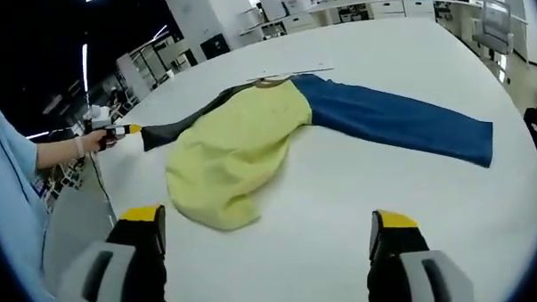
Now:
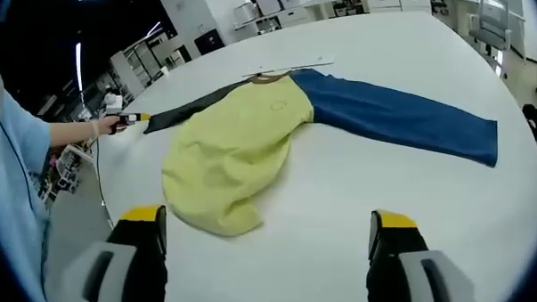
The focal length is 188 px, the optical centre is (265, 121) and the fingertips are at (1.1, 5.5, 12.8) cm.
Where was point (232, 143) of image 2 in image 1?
[234, 144]
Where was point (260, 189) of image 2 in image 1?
[258, 186]
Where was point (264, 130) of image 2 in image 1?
[264, 132]
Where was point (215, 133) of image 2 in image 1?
[218, 134]
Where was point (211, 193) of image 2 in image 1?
[211, 190]
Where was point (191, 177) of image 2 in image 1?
[193, 175]
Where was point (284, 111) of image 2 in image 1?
[284, 114]
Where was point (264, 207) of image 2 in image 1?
[262, 203]
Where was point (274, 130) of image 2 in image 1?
[274, 132]
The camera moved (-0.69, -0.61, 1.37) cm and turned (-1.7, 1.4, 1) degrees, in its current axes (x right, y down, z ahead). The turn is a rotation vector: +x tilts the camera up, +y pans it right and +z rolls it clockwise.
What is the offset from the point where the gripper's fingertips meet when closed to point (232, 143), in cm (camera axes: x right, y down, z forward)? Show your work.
Same point in image 1: (234, 144)
Lens distortion: small
Without the rotation = (234, 144) rotated by (1.7, -1.4, -1) degrees = (230, 139)
Disparity in y = 139 - 143 = -4 px, too small to triangulate
Depth ≈ 30.3 cm
Right of the camera = (x - centre x) * depth / focal length = (232 - 265) * 30.3 / 188 = -5.3 cm
Down from the camera = (y - centre y) * depth / focal length = (143 - 121) * 30.3 / 188 = 3.5 cm
From the fingertips = (right, down, depth) - fingertips = (-5.3, 3.5, 30.3) - (1.1, 5.5, 12.8) = (-6.4, -2.0, 17.5) cm
Would the fingertips close on that exact spot? no
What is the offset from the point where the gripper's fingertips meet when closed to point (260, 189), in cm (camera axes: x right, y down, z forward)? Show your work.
Same point in image 1: (258, 186)
Lens distortion: small
Without the rotation = (258, 186) rotated by (1.7, -1.4, -1) degrees = (255, 180)
Disparity in y = 180 - 189 = -9 px, too small to triangulate
Depth ≈ 22.3 cm
Right of the camera ≈ -0.6 cm
Down from the camera ≈ 8.4 cm
From the fingertips = (right, down, depth) - fingertips = (-0.6, 8.4, 22.3) - (1.1, 5.5, 12.8) = (-1.7, 2.9, 9.5) cm
Would the fingertips close on that exact spot? no
